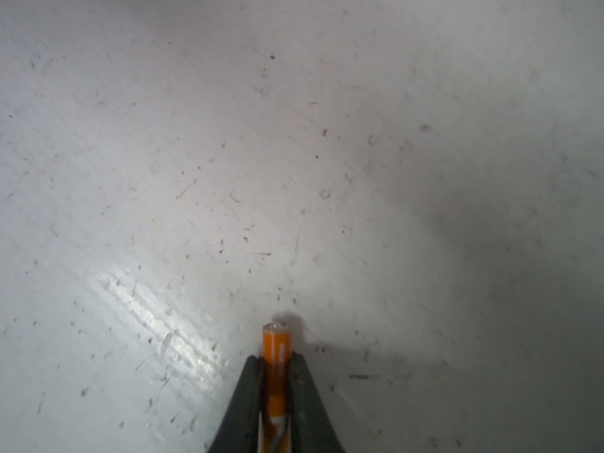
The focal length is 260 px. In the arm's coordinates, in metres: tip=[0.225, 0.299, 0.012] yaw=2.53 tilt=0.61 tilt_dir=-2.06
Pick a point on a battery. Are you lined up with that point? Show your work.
Battery: pixel (276, 341)
Going straight down, the gripper lands at: (272, 367)
Offset right in the picture ≈ 0.002 m
Offset up in the picture ≈ 0.011 m
Picture right, in the arm's axes = (cos(yaw), sin(yaw)) = (cos(2.53), sin(2.53)) = (-0.819, 0.574)
Picture up, in the arm's axes = (-sin(yaw), cos(yaw)) = (-0.574, -0.819)
Move = offset right · picture right + offset up · picture up = 0.002 · (-0.819, 0.574) + 0.011 · (-0.574, -0.819) = (-0.008, -0.008) m
New position = tip + move = (0.225, 0.299) + (-0.008, -0.008) = (0.217, 0.291) m
Length of the move = √((-0.008)² + (-0.008)²) = 0.011 m
Lined up (within 0.02 m)? 0.011 < 0.02, so yes
